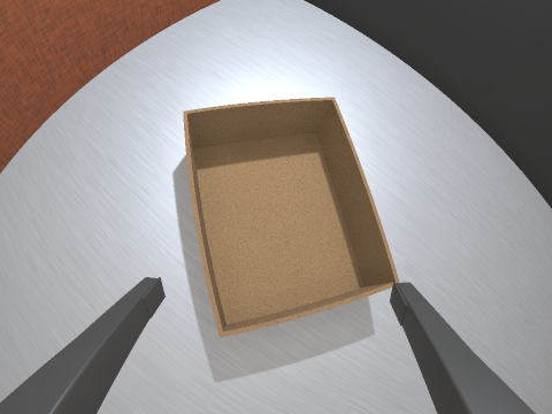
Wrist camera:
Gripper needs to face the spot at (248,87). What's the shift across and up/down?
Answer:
76 mm left, 129 mm up
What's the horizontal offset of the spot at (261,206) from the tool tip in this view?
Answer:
41 mm left
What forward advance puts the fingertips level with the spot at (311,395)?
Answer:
approx. 124 mm
